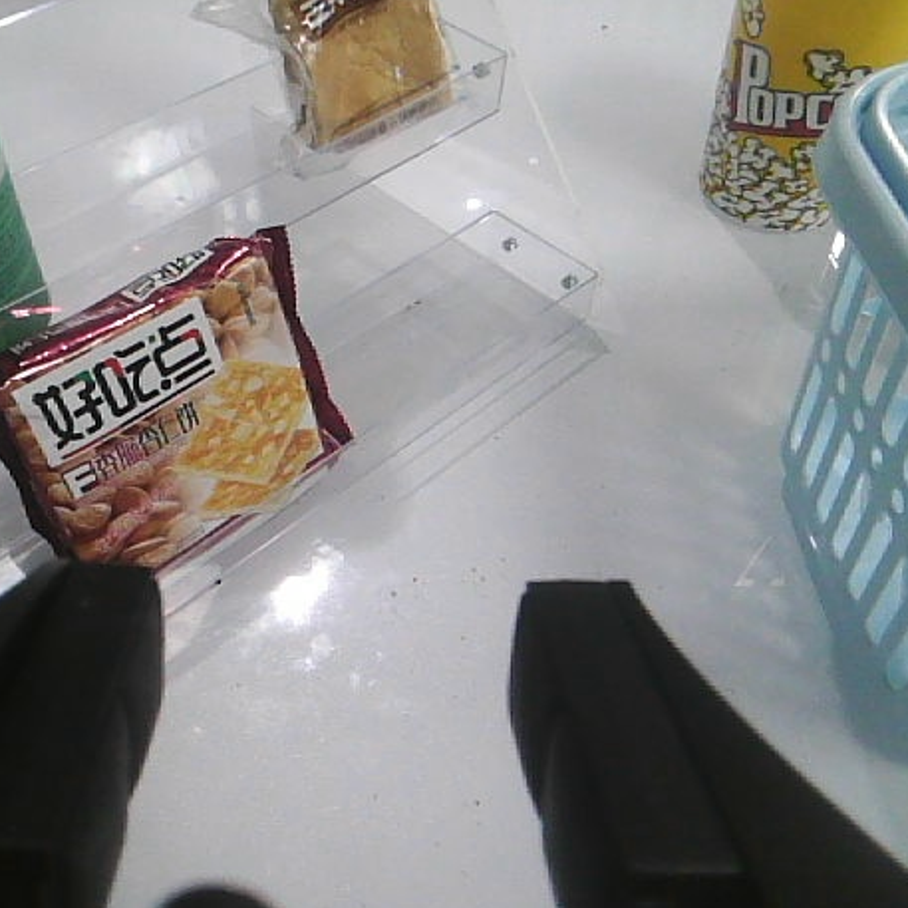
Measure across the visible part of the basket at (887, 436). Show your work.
Physical size ≈ 25.5 cm
Edges: (884, 72), (884, 748)
Size in pixels = 748 - 72 = 676 px
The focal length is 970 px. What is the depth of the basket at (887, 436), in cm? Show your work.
Depth = focal length × physical size / size in pixels = 970 × 25.5 / 676 = 36.6 cm
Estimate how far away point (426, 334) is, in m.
0.540
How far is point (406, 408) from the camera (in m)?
0.505
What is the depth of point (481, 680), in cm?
40.3
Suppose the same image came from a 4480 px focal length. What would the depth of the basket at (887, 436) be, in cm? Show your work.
Depth = focal length × physical size / size in pixels = 4480 × 25.5 / 676 = 169.0 cm
